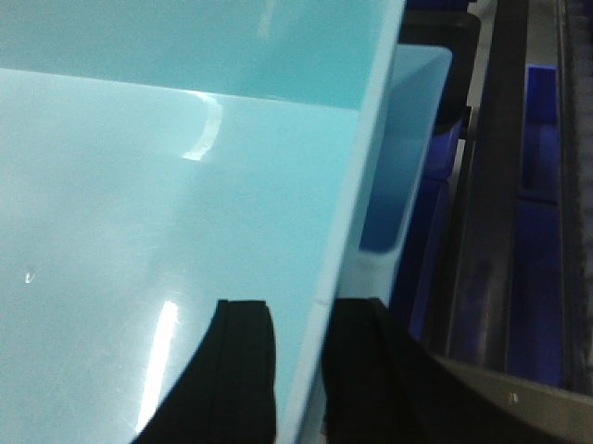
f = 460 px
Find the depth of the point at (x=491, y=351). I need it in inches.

Roughly 12.4 in.

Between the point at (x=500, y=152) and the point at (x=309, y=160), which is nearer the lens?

It looks like the point at (x=309, y=160) is nearer.

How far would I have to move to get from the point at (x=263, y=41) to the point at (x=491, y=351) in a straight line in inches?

About 9.8 in, straight-line.

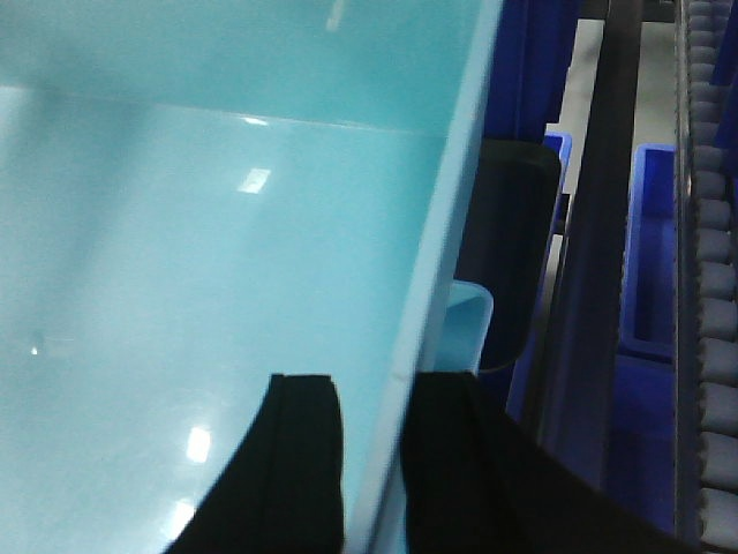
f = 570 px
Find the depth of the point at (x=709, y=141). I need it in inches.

Roughly 18.8 in.

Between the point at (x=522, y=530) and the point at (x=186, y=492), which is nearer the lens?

It looks like the point at (x=522, y=530) is nearer.

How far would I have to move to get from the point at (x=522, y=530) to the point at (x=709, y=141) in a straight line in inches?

About 20.0 in, straight-line.

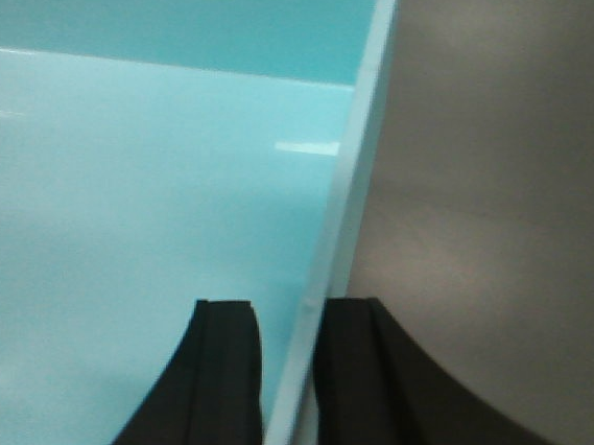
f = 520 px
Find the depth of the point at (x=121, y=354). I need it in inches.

Roughly 8.3 in.

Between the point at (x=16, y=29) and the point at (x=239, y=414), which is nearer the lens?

It looks like the point at (x=239, y=414) is nearer.

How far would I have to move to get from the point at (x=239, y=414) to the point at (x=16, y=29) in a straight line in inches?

About 8.7 in, straight-line.

